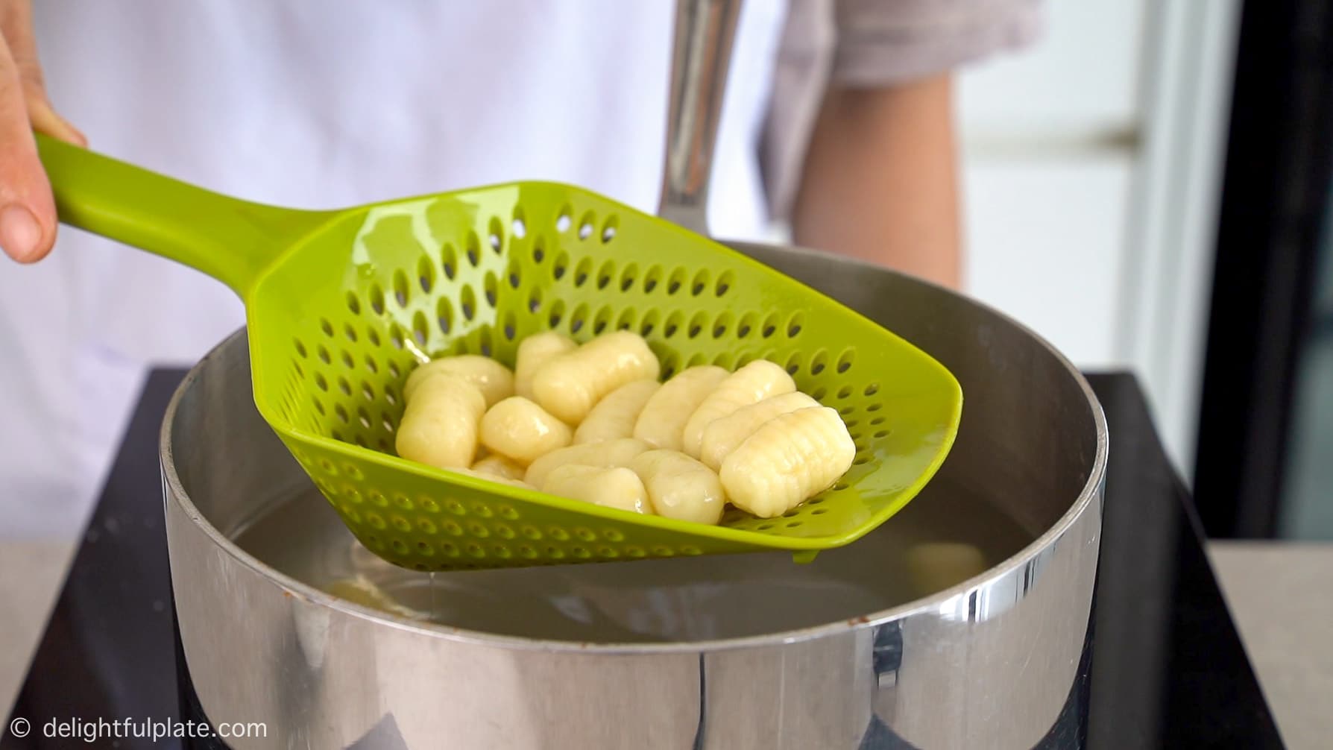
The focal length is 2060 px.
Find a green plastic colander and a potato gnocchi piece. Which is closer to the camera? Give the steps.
Green plastic colander: pixel (487, 304), depth: about 61.5 cm
Potato gnocchi piece: pixel (788, 461), depth: about 50.9 cm
Comparison: 50.9 < 61.5
Answer: potato gnocchi piece
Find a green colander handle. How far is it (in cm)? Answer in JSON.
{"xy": [169, 216], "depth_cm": 57.2}
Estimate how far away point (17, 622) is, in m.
0.648
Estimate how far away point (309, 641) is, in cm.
43.5
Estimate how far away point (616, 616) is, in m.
0.549
